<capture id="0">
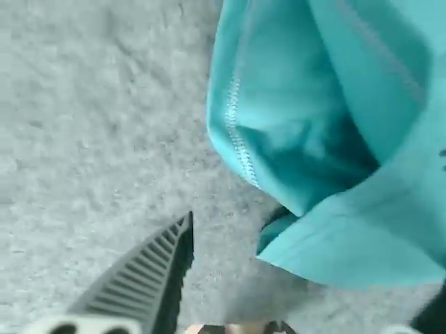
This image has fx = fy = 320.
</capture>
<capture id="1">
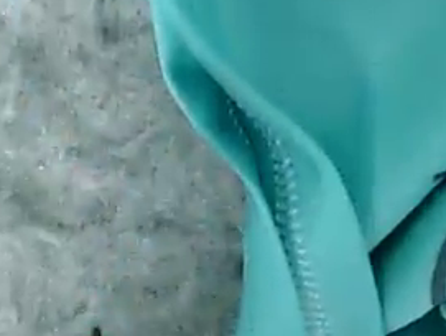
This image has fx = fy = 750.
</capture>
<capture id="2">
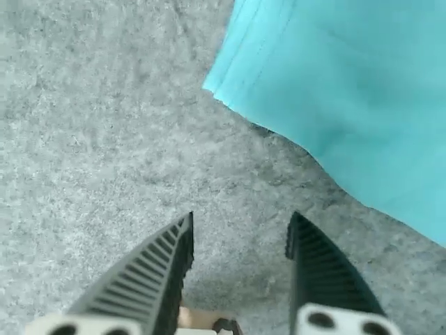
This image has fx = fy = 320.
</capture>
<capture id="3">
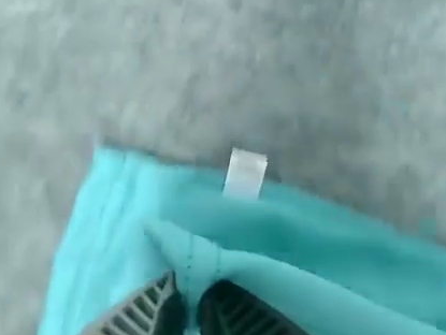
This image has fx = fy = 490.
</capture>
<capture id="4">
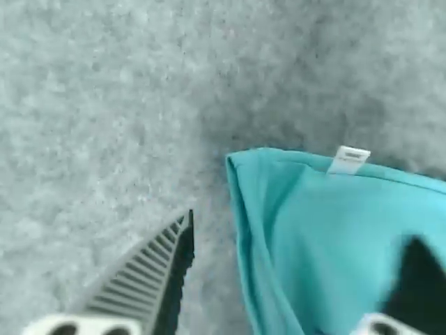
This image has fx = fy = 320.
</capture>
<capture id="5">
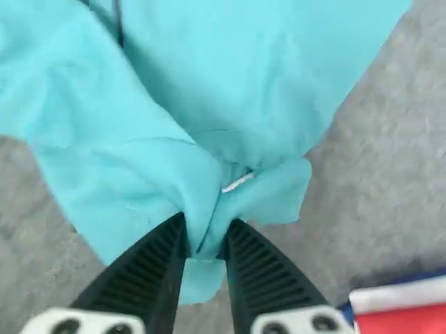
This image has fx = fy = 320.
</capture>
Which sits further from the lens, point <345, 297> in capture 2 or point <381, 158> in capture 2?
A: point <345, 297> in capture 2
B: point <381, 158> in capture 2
B: point <381, 158> in capture 2
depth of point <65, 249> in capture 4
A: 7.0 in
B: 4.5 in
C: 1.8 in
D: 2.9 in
A: 7.0 in
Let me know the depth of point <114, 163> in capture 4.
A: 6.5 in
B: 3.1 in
A: 6.5 in
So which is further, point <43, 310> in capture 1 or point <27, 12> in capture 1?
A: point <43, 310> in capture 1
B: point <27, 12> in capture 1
A: point <43, 310> in capture 1
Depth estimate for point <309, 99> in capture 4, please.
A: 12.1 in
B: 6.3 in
B: 6.3 in
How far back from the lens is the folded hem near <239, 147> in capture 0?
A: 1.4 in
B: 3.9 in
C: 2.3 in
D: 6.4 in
D: 6.4 in
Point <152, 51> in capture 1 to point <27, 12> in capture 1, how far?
0.9 in
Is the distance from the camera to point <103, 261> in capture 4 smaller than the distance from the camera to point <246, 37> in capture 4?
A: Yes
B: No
B: No
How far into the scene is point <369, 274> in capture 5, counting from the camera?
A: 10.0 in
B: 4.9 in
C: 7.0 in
A: 10.0 in
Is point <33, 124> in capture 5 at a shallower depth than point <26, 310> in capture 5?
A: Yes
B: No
A: Yes
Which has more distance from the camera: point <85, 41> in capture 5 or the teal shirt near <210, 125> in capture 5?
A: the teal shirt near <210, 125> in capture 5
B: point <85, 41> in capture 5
A: the teal shirt near <210, 125> in capture 5
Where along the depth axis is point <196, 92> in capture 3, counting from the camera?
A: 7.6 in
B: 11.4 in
A: 7.6 in
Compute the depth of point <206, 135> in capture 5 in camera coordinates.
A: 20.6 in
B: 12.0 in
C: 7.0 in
C: 7.0 in
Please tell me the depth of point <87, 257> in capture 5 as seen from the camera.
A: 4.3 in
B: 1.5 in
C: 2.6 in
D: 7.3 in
D: 7.3 in
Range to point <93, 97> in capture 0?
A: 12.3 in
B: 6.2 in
B: 6.2 in
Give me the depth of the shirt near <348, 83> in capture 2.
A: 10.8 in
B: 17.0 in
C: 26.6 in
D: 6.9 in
D: 6.9 in
